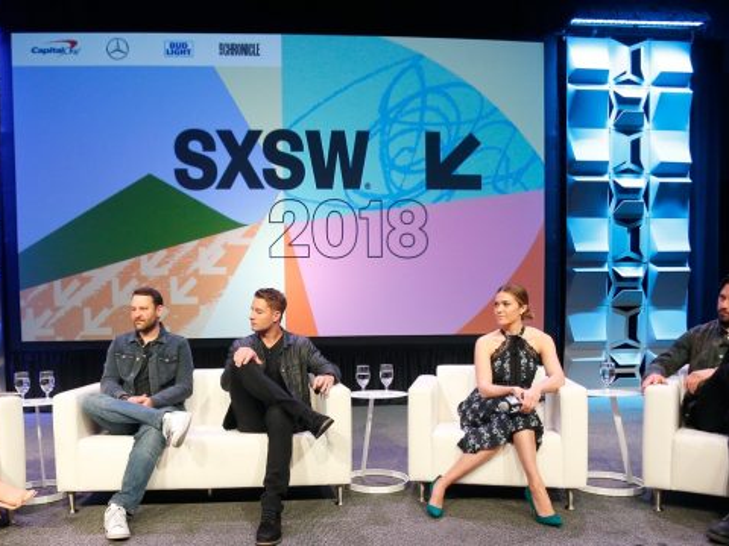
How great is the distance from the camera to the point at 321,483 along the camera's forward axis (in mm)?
3504

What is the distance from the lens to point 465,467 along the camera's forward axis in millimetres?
3479

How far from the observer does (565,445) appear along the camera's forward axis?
11.6 ft

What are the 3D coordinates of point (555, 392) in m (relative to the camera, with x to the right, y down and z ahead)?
(0.91, 0.57, 3.60)

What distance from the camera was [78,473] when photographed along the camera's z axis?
11.0 feet

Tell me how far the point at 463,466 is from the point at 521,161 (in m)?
3.25

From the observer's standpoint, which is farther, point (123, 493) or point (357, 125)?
point (357, 125)

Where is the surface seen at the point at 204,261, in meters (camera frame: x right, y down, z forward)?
(-1.25, -0.09, 5.70)

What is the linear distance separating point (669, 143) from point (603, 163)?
65 cm

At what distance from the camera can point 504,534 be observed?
3.20 metres

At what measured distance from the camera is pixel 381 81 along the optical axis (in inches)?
231

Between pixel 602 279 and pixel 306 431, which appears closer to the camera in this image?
pixel 306 431

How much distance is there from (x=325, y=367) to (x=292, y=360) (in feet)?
0.56

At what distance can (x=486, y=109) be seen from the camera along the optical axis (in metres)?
6.01

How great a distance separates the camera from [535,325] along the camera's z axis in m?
6.08

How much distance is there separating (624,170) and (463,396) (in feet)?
10.4

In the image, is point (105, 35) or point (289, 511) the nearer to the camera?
point (289, 511)

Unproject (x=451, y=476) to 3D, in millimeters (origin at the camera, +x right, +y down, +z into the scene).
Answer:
(406, 956, 3483)

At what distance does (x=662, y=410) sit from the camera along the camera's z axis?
3.51 metres

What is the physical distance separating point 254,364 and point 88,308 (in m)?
2.71

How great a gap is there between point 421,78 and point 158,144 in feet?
7.05
